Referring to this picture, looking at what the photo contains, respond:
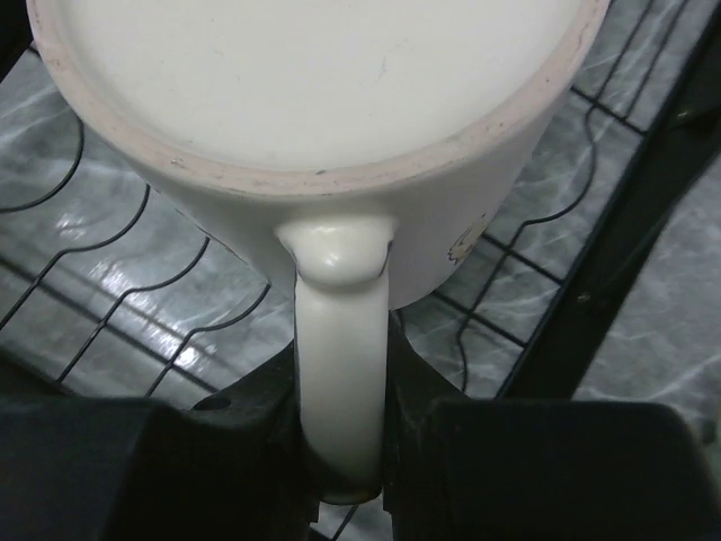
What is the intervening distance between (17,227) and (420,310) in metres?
0.210

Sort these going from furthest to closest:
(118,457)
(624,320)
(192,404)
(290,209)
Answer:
(624,320) → (192,404) → (290,209) → (118,457)

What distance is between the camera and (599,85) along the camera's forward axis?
24.5 centimetres

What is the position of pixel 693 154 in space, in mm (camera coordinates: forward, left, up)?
(180, -133, 47)

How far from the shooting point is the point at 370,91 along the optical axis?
0.234 ft

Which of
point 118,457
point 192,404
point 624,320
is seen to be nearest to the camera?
point 118,457

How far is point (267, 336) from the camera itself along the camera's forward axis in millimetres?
226

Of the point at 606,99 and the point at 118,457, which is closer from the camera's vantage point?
the point at 118,457

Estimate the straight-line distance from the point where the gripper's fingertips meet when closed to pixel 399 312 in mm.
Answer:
86

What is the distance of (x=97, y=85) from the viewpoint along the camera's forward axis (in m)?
0.072

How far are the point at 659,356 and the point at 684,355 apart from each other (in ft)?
0.048

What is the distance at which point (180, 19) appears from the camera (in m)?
0.075

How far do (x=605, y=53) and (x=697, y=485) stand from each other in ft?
0.913

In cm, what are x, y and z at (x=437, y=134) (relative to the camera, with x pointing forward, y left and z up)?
(6.9, -1.1, 2.1)

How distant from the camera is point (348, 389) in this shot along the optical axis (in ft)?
0.252

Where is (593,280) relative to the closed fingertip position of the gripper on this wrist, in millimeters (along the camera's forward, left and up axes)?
(41, -102, 13)

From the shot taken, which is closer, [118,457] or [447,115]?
[118,457]

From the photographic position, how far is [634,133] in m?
0.246

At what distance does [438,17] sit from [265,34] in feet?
0.099

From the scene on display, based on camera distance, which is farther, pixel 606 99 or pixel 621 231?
pixel 606 99

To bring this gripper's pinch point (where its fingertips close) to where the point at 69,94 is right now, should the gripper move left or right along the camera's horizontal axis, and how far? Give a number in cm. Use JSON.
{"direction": "left", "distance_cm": 4.3}

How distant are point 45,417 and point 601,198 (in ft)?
0.870

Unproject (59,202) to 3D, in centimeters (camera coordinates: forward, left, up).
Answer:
(22.4, 15.9, 3.4)

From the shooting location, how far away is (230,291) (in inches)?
8.90

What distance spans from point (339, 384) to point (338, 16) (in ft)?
0.208

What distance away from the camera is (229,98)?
0.071 metres

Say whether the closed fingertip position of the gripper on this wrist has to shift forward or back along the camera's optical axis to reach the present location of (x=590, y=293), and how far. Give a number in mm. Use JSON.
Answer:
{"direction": "forward", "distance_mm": 35}
